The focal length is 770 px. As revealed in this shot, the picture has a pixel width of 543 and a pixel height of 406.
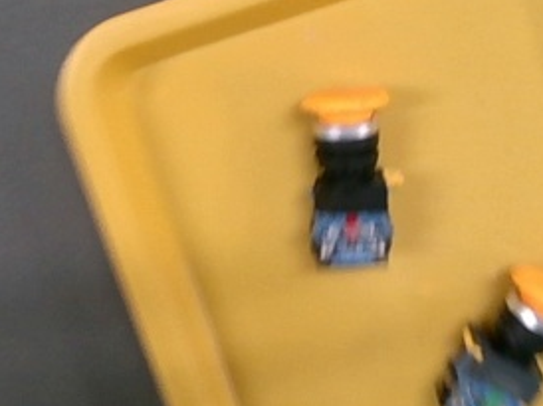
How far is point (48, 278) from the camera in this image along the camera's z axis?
15.37 inches

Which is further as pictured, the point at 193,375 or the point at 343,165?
the point at 193,375

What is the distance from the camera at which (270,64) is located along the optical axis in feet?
1.169

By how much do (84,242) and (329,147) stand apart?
0.137 m

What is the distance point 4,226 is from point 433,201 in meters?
0.213

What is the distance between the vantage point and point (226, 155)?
0.368 meters

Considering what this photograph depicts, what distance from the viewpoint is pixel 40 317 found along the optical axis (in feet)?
1.299

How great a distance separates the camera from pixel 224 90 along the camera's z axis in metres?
0.360

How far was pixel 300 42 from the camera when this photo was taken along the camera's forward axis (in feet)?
1.159

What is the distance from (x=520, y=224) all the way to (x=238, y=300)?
5.51 inches

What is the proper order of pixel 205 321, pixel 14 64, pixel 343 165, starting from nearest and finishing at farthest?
1. pixel 343 165
2. pixel 14 64
3. pixel 205 321

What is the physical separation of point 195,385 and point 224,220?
80 millimetres

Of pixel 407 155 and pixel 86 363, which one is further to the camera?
pixel 86 363

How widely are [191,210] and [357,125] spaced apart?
95mm

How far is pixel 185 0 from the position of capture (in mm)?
325

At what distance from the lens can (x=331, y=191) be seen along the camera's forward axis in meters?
0.342

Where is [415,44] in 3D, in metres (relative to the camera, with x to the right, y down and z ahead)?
(0.065, -0.073, 0.352)

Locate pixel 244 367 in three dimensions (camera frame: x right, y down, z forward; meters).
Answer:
(-0.014, 0.083, 0.394)

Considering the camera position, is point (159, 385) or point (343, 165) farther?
point (159, 385)

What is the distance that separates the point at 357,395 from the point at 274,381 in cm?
4.3

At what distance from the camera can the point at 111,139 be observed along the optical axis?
0.348 metres

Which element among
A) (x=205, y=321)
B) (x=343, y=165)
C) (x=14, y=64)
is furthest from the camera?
(x=205, y=321)

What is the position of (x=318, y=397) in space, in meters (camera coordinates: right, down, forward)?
(0.023, 0.099, 0.397)
